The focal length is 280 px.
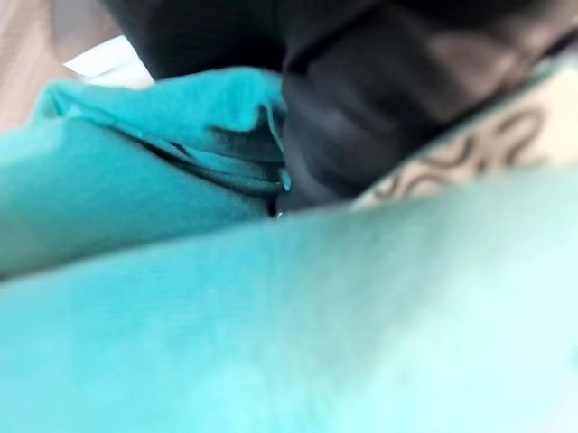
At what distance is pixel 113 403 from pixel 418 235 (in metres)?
0.077

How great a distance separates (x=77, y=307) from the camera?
76 mm

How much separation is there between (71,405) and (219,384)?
0.034 meters

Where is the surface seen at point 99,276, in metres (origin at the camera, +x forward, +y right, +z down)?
(0.078, -0.054, 0.012)

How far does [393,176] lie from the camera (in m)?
0.059

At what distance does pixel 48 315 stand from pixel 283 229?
0.067m

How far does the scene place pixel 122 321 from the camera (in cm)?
7.2

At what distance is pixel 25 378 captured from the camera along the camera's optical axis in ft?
0.216

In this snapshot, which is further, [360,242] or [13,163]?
[13,163]

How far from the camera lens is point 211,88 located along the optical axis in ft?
0.237

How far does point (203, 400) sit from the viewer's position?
0.062 meters

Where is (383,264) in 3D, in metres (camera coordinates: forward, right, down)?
(0.062, 0.019, 0.007)

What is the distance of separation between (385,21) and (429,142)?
23mm

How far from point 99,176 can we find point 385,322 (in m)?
0.091

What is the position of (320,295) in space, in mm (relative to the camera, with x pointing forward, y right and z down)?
(64, 5, 14)

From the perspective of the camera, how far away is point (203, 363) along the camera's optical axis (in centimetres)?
6.4

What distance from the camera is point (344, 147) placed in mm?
61

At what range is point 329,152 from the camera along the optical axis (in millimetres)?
64

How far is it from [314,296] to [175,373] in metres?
0.036
